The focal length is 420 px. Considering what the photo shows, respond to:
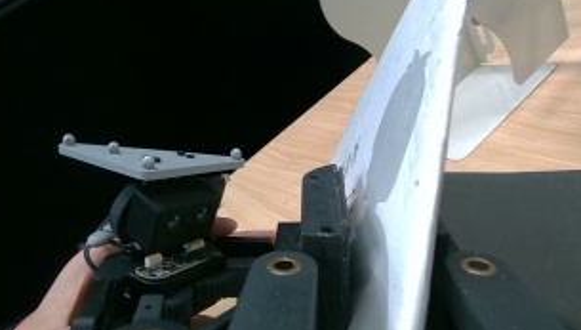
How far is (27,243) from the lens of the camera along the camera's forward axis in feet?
3.281

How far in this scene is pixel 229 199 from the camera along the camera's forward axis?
0.505 m

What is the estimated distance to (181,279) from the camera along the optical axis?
211mm

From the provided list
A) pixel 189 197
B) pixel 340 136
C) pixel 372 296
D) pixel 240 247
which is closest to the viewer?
pixel 372 296

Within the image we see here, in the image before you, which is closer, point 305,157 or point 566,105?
point 566,105

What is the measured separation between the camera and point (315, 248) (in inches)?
3.11

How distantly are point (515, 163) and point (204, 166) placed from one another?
0.684ft

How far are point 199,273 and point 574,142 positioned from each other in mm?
249

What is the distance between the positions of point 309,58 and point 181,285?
0.968m

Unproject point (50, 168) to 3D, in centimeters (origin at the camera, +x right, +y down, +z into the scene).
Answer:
(-54.5, 0.9, 98.0)

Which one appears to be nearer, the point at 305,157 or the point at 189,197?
the point at 189,197

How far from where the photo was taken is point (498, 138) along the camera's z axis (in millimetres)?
308

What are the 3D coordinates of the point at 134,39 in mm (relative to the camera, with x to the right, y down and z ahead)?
(-355, -287, 977)

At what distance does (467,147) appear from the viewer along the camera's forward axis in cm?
31.9

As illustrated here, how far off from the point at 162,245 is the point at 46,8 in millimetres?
925

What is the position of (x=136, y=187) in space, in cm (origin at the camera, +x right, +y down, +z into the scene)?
(-7.5, 1.1, 20.8)

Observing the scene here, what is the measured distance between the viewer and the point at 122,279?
202 millimetres

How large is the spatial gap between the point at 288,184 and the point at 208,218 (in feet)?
0.731

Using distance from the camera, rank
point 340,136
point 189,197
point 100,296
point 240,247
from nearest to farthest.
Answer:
point 100,296, point 189,197, point 240,247, point 340,136

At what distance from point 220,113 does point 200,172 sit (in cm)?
87.0

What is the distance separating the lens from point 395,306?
0.067m

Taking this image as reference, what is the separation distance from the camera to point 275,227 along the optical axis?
1.289ft
